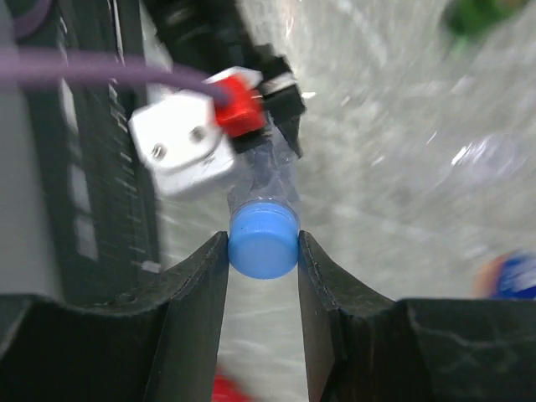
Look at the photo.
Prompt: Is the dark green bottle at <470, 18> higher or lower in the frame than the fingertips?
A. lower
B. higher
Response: B

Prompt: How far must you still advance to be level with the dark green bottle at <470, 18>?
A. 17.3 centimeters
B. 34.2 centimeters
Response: B

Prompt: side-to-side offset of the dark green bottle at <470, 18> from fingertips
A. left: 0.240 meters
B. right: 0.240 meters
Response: B

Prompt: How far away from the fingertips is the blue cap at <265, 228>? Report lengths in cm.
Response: 1.8 centimeters

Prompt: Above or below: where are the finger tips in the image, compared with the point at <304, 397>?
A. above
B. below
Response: A

